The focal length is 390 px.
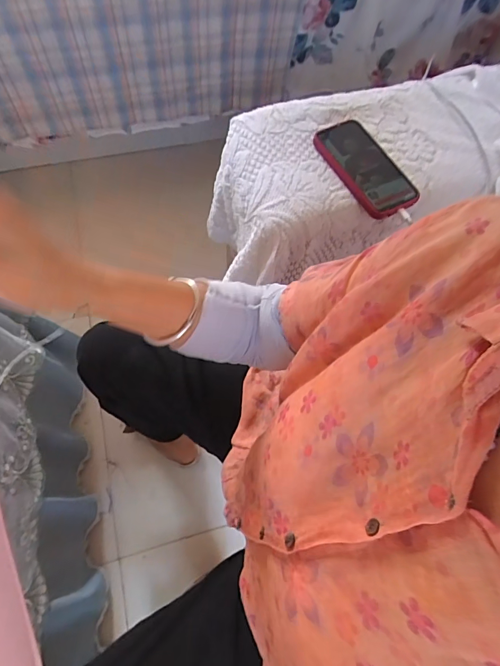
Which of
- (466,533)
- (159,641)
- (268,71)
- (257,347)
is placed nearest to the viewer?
(466,533)

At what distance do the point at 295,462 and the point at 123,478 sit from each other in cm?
71.5

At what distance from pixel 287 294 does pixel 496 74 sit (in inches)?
23.39

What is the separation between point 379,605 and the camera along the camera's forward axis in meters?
0.201

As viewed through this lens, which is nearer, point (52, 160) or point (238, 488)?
point (238, 488)

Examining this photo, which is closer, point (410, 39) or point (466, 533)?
point (466, 533)

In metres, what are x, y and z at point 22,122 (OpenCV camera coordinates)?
(-0.541, -0.502, 0.921)

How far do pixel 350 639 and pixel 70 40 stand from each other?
1062 millimetres

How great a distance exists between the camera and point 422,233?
0.261 m

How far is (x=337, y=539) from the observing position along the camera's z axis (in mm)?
235

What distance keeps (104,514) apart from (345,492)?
76.7 cm

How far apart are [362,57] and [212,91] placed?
0.404 m

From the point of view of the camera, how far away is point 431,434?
0.671 feet

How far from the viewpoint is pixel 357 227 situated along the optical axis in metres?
0.564

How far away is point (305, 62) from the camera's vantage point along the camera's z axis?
3.333 feet

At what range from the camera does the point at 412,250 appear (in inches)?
10.09

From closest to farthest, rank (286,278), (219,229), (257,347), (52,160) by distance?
1. (257,347)
2. (286,278)
3. (219,229)
4. (52,160)

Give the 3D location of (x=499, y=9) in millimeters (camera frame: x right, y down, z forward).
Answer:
(633, -822, 984)

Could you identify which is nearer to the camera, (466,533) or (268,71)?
(466,533)

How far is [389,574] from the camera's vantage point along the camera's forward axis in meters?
0.203

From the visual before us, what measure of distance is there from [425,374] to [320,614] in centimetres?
15.4

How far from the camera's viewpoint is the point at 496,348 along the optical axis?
17.3 centimetres

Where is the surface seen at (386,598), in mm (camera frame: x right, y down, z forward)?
(70, 136, 199)
